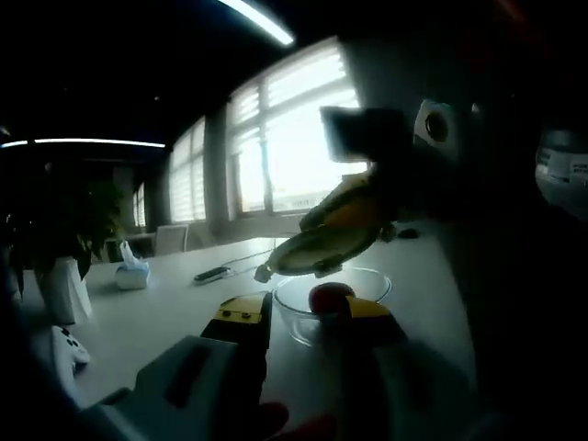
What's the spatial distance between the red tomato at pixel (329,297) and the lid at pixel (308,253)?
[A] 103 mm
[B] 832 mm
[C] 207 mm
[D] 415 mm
[A]
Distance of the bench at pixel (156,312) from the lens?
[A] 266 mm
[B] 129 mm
[A]
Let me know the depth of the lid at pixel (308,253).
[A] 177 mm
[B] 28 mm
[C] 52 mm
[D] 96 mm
[A]
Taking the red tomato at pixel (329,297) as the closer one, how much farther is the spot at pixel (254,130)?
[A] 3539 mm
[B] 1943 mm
[B]
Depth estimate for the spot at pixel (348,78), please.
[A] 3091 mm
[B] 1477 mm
[B]
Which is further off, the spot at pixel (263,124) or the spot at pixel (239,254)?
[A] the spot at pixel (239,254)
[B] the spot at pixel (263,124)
[B]
